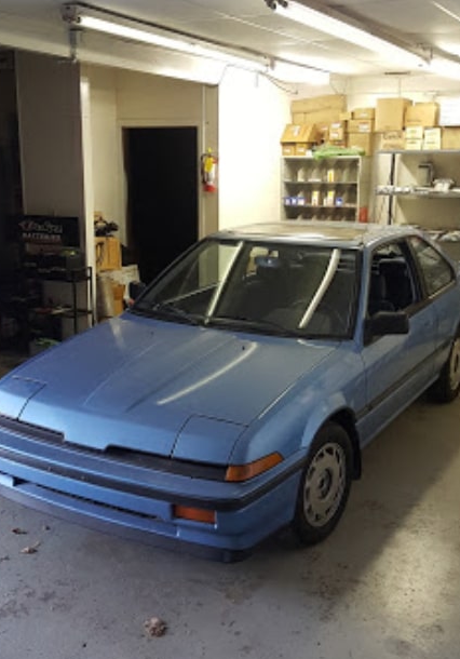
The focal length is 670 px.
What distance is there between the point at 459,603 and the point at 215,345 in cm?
125

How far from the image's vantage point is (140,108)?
3.29 metres

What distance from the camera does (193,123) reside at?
2.86 meters

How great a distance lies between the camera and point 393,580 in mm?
2285

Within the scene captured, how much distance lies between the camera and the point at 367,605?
2.15m

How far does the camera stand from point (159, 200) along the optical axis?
2149 millimetres

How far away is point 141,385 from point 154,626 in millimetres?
772

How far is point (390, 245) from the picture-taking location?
3.25 m

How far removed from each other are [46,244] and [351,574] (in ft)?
5.18

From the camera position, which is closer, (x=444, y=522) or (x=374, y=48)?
(x=444, y=522)

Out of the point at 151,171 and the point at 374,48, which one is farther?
the point at 374,48

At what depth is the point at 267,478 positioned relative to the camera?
2.05 m

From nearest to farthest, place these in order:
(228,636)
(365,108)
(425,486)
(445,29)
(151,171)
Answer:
(228,636) → (151,171) → (425,486) → (445,29) → (365,108)

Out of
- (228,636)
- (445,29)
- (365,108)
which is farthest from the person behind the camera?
(365,108)

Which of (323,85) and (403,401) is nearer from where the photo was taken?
(403,401)

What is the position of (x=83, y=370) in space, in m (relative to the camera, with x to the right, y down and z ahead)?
(-0.53, 0.15, 2.41)

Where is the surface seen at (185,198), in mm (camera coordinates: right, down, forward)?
(-137, -400, 2066)

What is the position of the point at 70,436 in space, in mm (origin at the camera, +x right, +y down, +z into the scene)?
(-503, 339, 2105)

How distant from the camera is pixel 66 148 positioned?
269cm

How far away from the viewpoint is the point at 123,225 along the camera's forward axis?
2.51 m

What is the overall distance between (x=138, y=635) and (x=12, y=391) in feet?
2.93

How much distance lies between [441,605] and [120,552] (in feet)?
3.67

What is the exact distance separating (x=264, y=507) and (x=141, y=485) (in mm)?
384
